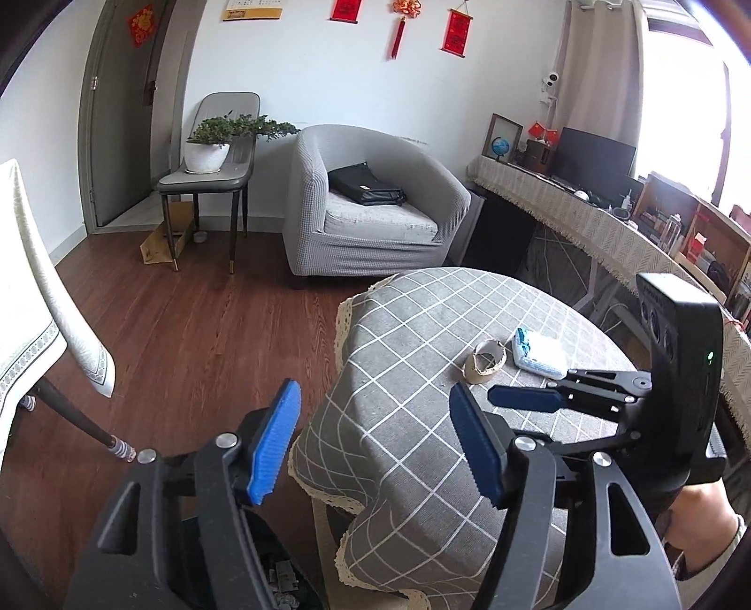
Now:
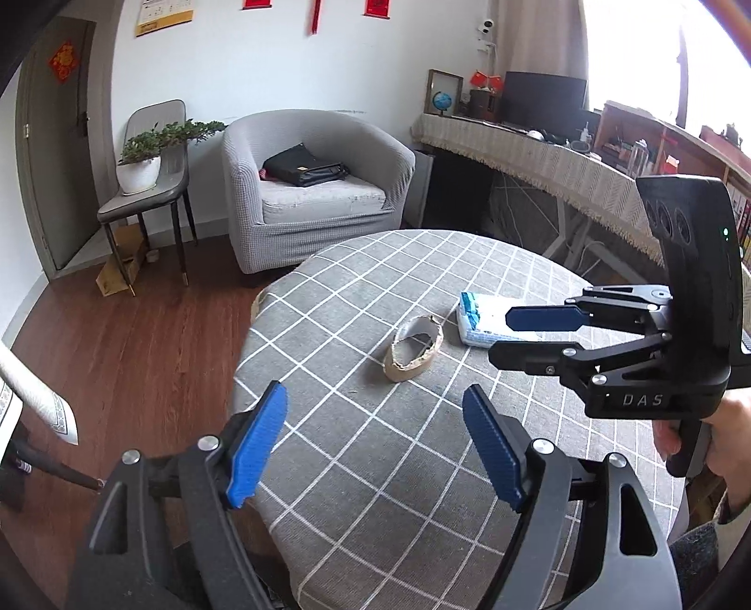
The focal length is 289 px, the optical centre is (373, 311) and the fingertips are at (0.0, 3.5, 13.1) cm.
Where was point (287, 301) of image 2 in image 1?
[388, 309]
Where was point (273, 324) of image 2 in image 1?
[379, 325]
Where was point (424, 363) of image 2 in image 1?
[493, 372]
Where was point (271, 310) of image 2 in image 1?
[376, 313]
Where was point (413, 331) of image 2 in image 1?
[483, 350]
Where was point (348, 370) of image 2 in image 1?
[439, 369]
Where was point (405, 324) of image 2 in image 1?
[477, 344]
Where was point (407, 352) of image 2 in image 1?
[480, 364]
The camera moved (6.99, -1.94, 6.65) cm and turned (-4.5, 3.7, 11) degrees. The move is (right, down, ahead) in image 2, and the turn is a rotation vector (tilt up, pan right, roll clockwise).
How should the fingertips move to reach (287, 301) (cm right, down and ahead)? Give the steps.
Same point in image 1: (388, 309)
Lens distortion: small
Corrected for the turn = (388, 309) rotated by (4.5, -3.7, -11) degrees = (367, 285)
Disparity in x = 367 - 287 = 80 px
Pixels from centre = 367 - 373 = -6 px
Depth = (focal length * move right - pixels from centre * move ahead) / disparity = (289 * 6.99 - (-6) * 6.65) / 80 = (2020.11 - (-39.9)) / 80 = 2060.01 / 80 = 25.8 cm
Right of the camera: about -7.8 cm
Down from the camera: about -0.8 cm
Offset = (right, down, depth) - fingertips = (-7.8, -0.8, 25.8) - (0.0, 3.5, 13.1) = (-7.8, -4.3, 12.7) cm
Between the fingers? no
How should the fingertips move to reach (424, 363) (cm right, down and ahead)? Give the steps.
Same point in image 1: (493, 372)
Lens distortion: too large to triangulate
Depth: about 19.9 cm
Right of the camera = (x - centre x) * depth / focal length = (424 - 373) * 19.9 / 289 = 3.5 cm
Down from the camera = (y - centre y) * depth / focal length = (363 - 311) * 19.9 / 289 = 3.6 cm
Offset = (right, down, depth) - fingertips = (3.5, 3.6, 19.9) - (0.0, 3.5, 13.1) = (3.5, 0.1, 6.8) cm
Between the fingers? no
